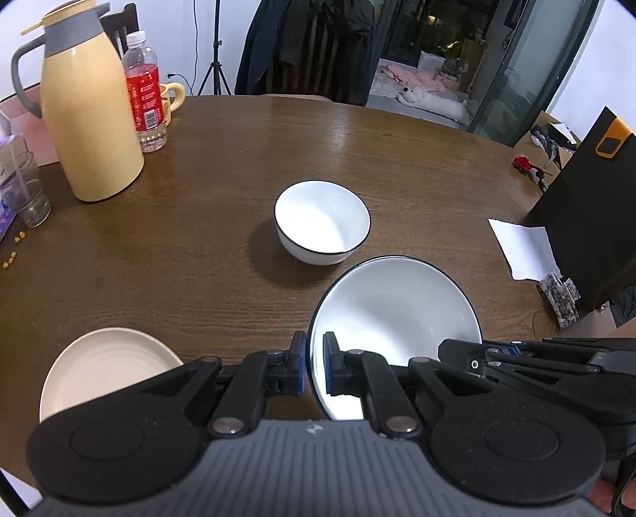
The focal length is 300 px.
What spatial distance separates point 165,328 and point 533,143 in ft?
9.472

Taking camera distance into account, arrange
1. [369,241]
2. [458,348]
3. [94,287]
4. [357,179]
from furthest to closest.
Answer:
[357,179] → [369,241] → [94,287] → [458,348]

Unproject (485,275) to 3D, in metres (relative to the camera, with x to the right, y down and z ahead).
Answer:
(0.273, 0.016, 0.424)

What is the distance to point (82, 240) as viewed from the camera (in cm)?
33.6

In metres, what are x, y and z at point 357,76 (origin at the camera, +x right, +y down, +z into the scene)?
(0.183, -0.832, 1.111)

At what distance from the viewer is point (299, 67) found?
1090mm

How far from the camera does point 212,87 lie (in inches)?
59.00

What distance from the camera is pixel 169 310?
0.312 meters

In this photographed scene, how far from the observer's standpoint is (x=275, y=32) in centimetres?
91.6

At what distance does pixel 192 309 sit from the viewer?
0.319 meters

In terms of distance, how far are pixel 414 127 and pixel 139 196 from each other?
24.60 inches

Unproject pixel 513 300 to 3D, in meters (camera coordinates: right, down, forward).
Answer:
(0.324, 0.057, 0.406)

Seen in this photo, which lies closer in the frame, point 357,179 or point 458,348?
point 458,348

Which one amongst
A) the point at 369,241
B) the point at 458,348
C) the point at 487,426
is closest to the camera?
the point at 487,426

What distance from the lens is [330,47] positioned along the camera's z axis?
40.48 inches

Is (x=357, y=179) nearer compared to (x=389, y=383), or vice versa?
(x=389, y=383)

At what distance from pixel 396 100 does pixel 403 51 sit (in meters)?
1.348

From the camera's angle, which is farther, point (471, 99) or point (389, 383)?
point (471, 99)

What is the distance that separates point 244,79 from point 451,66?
130.97 inches

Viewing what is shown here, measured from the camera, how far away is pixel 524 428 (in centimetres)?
4.8

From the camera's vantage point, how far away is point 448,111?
244.8 centimetres

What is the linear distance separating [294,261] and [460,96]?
3.776 meters

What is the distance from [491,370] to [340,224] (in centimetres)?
29.3
